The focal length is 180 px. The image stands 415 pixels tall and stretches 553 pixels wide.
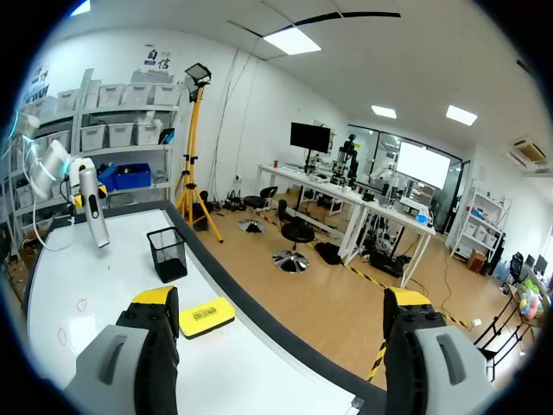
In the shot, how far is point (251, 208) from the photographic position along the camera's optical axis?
2.964 meters

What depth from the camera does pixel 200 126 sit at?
7.154 ft

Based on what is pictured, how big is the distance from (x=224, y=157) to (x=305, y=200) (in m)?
2.021

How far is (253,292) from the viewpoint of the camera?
134.7 cm

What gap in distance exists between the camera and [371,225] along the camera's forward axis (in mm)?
2796

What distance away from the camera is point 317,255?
2.018m

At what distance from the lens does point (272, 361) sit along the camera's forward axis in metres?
0.229

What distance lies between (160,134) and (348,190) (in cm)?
219.6

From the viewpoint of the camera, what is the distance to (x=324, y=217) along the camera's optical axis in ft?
10.590

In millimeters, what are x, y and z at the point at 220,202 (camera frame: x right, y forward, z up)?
(-974, 2828, 143)

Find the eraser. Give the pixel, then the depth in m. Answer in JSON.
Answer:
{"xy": [206, 315], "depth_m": 0.269}

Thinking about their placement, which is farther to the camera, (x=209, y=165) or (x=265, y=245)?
(x=209, y=165)

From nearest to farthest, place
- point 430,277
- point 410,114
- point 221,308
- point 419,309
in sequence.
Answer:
point 419,309 < point 221,308 < point 430,277 < point 410,114

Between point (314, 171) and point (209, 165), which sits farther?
point (314, 171)

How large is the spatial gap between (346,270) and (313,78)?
352.8cm

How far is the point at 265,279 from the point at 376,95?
12.892 ft

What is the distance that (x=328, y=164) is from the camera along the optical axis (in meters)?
3.973

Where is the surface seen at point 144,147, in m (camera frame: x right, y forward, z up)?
(-1.375, 1.373, 0.647)
